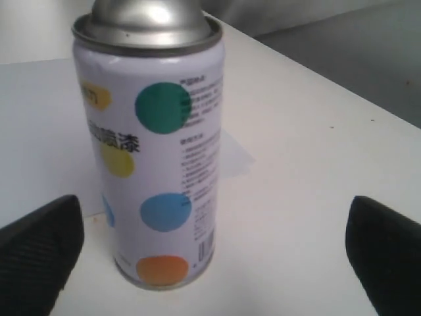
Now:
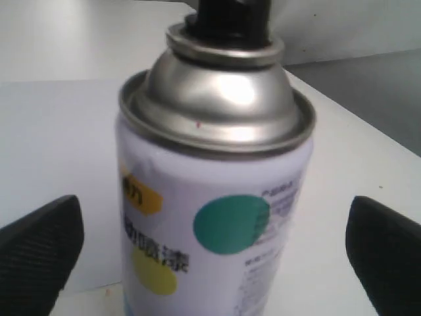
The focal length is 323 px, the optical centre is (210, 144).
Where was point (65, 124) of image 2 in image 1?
[46, 97]
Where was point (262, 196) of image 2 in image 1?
[181, 84]
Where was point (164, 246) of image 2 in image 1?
[118, 133]
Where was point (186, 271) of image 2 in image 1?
[138, 151]
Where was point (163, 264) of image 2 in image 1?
[121, 149]
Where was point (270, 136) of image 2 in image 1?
[184, 41]
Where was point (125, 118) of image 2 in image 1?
[77, 39]
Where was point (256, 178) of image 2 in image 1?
[174, 69]
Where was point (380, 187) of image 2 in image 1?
[331, 127]
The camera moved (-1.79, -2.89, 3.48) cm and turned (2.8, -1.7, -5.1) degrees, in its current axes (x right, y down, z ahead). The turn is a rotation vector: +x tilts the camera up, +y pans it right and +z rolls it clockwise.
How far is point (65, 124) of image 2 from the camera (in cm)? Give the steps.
In image 1: (46, 97)
Lens distortion: small
Corrected for the turn = (46, 97) rotated by (-2.8, 1.7, 5.1) degrees = (63, 100)
Disparity in y = 100 − 124 = -24 px
Pixels from centre = 100 − 144 = -44 px
Depth = (focal length × move down − pixels from centre × move ahead) ÷ disparity = (323 × (-2.89) − (-44) × 3.48) ÷ (-24) = (-933.47 − (-153.12)) ÷ (-24) = -780.35 ÷ (-24) = 32.5 cm
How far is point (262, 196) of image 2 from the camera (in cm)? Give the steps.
In image 1: (181, 84)
Lens distortion: small
Corrected for the turn = (181, 84) rotated by (-2.8, 1.7, 5.1) degrees = (196, 98)
Disparity in y = 98 − 196 = -98 px
Pixels from centre = 98 − 144 = -46 px
Depth = (focal length × move down − pixels from centre × move ahead) ÷ disparity = (323 × (-2.89) − (-46) × 3.48) ÷ (-98) = (-933.47 − (-160.08)) ÷ (-98) = -773.39 ÷ (-98) = 7.9 cm
